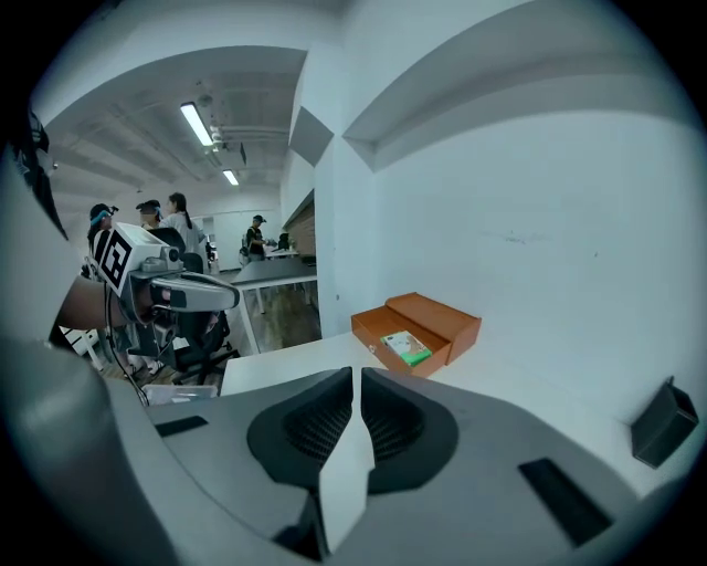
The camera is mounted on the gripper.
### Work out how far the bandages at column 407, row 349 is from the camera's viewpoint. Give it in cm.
37.3

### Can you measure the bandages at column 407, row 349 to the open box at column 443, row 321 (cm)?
14.2

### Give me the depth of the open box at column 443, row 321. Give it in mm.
424

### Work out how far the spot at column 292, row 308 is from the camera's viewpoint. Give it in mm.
2723

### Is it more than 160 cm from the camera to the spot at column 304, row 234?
Yep.

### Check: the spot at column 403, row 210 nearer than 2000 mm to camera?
Yep.

